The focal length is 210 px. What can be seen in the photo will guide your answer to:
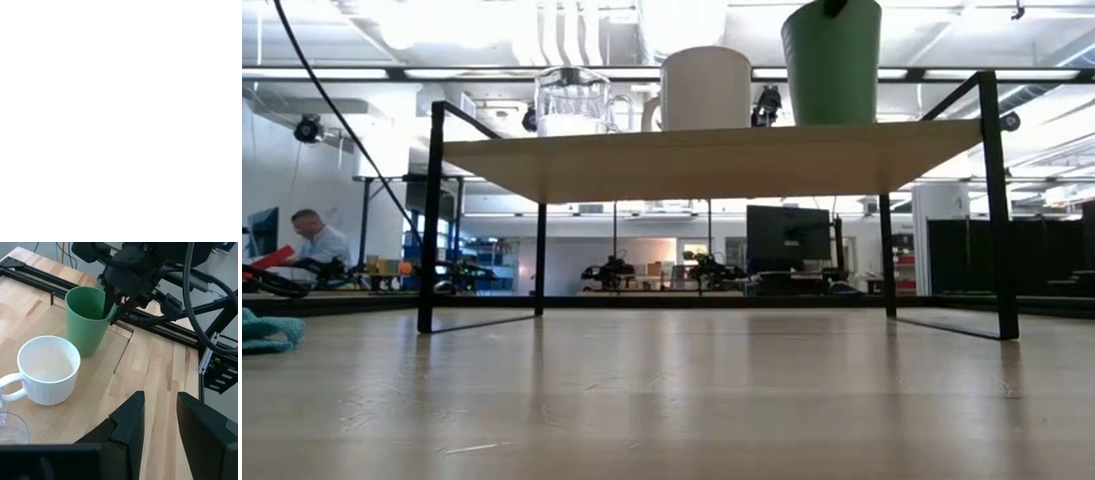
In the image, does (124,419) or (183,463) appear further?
(183,463)

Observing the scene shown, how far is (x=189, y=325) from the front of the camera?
83.1 cm

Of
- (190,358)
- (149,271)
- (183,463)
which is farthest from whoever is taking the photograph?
(190,358)

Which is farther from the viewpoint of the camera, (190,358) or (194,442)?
(190,358)

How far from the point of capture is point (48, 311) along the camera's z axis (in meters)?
0.74

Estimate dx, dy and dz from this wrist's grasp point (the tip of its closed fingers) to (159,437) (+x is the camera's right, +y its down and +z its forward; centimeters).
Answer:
(8.7, 18.6, 45.4)

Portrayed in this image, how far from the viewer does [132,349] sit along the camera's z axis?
2.358 feet

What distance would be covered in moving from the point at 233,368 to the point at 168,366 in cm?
29.3

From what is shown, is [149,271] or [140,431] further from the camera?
[149,271]

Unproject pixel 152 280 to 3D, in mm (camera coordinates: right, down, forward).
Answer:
(53, -124, 327)

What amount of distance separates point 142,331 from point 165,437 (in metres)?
0.38

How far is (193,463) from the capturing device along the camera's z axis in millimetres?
79

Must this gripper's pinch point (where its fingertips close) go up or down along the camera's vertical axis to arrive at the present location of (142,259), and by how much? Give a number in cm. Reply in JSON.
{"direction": "up", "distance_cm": 16.4}

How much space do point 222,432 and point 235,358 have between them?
2.748 ft

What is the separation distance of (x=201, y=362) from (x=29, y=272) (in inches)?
27.41

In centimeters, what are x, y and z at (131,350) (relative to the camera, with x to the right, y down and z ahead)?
(4.5, -3.6, 71.6)

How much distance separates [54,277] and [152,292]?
0.59m

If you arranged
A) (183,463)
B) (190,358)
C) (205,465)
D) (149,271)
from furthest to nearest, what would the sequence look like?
(190,358) > (183,463) > (149,271) > (205,465)

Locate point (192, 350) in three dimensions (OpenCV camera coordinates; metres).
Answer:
(0.281, -0.039, 0.791)

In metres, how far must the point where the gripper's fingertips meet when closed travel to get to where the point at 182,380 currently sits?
0.62

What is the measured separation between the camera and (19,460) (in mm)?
37

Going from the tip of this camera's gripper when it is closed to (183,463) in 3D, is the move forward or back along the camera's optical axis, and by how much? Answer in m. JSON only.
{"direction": "forward", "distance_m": 0.426}

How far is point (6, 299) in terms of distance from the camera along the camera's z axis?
0.71 metres

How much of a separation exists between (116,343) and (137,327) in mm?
125

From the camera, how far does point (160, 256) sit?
0.30 m

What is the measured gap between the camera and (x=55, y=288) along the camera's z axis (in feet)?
2.56

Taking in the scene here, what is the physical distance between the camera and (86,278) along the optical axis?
0.89m
